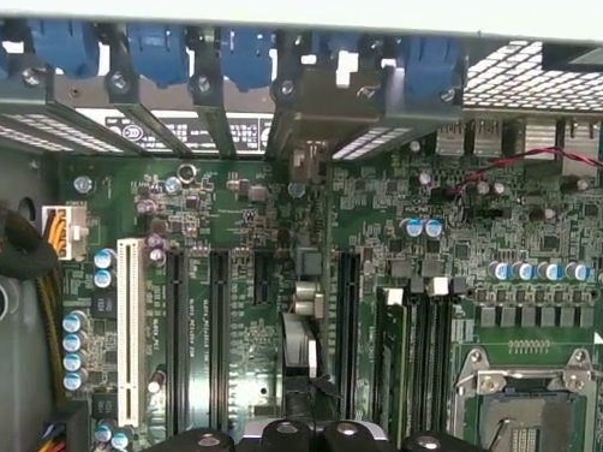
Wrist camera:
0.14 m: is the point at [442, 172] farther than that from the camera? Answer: Yes
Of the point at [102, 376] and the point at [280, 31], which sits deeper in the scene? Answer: The point at [102, 376] is deeper.
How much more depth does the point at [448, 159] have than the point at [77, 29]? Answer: It's 0.132 m deeper.
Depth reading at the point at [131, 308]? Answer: The depth is 0.208 m.
